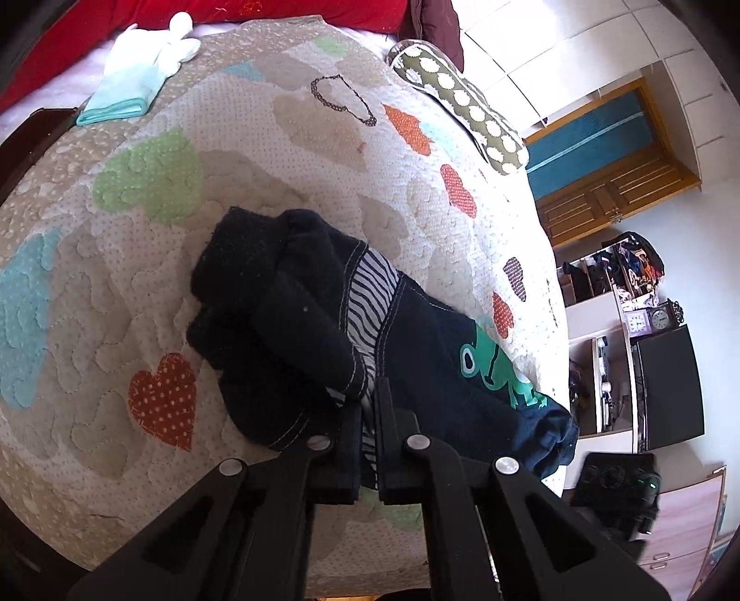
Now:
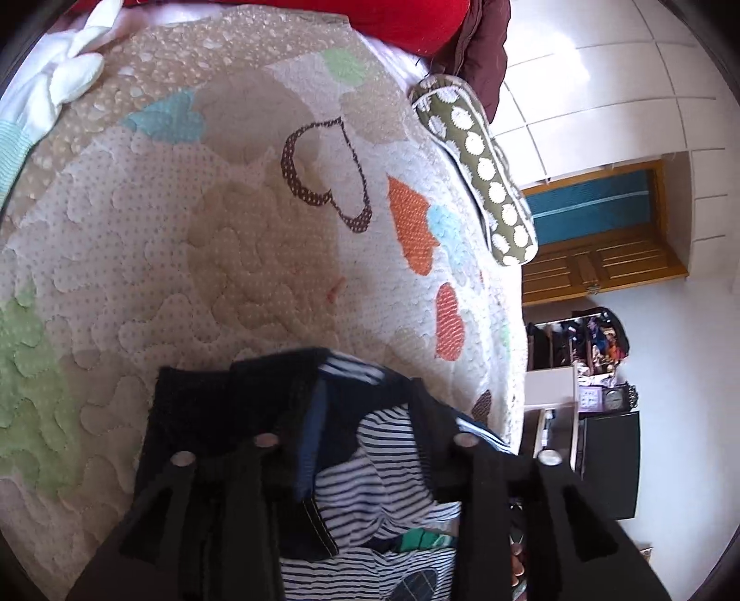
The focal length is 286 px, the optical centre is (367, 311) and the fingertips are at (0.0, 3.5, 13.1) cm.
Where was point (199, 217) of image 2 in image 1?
[276, 105]
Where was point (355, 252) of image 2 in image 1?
[370, 133]
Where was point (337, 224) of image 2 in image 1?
[355, 120]
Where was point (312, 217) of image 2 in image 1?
[338, 115]
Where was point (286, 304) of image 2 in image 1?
[334, 146]
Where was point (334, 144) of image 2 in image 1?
[340, 87]
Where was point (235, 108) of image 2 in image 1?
[277, 69]
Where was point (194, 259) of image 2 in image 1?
[278, 118]
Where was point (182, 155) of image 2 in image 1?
[258, 84]
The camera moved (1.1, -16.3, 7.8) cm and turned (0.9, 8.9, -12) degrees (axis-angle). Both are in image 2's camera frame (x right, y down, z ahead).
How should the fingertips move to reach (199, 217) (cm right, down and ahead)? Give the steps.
In image 1: (276, 105)
Lens distortion: too large to triangulate
Depth by eye ≈ 12.7 cm
Right of the camera ≈ -8.9 cm
Down from the camera ≈ -5.0 cm
From the fingertips = (right, down, depth) - fingertips = (-8.9, -5.0, 12.7) - (0.0, 3.5, 13.1) = (-8.9, -8.5, -0.4) cm
Between the fingers? no
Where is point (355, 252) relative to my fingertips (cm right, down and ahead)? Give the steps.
In image 1: (370, 133)
Lens distortion: too large to triangulate
Depth by eye ≈ 22.3 cm
Right of the camera = (x - centre x) · depth / focal length = (355 - 367) · 22.3 / 286 = -0.9 cm
Down from the camera = (y - centre y) · depth / focal length = (252 - 311) · 22.3 / 286 = -4.6 cm
From the fingertips = (right, down, depth) - fingertips = (-0.9, -4.6, 22.3) - (0.0, 3.5, 13.1) = (-0.9, -8.1, 9.2) cm
Between the fingers? no
